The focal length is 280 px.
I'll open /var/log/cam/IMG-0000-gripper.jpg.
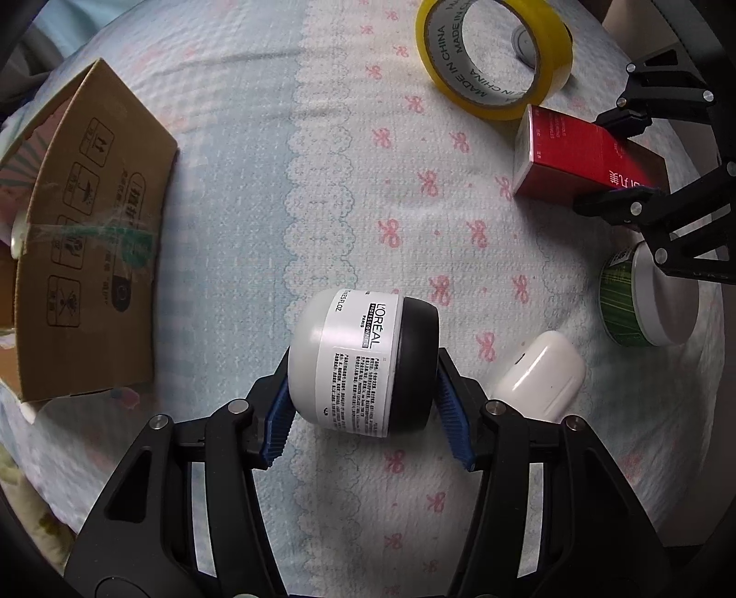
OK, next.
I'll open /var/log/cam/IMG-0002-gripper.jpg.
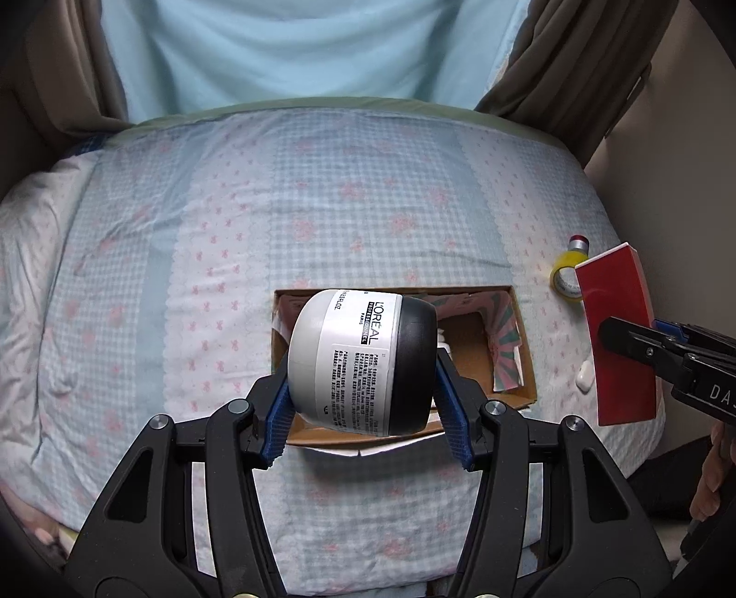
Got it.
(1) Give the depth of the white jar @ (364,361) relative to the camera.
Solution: 78 millimeters
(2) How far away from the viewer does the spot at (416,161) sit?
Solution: 547 millimeters
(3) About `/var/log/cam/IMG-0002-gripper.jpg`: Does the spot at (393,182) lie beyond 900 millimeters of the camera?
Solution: nope
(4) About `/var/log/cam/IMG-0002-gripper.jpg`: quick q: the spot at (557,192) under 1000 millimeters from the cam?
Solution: yep
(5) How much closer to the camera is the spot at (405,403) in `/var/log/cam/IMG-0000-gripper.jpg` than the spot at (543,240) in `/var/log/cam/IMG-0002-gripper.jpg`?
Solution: 442 millimeters
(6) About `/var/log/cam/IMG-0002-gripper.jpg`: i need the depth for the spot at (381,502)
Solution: 301 millimeters
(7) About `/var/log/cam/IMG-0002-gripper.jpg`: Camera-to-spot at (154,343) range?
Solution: 342 millimeters
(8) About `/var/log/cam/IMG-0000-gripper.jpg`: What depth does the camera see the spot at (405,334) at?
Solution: 84 millimeters
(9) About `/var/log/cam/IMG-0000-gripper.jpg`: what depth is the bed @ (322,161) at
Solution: 150 millimeters
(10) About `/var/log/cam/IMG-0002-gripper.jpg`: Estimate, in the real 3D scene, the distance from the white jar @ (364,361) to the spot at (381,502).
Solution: 357 millimeters
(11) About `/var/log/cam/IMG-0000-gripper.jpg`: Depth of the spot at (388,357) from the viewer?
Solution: 79 millimeters
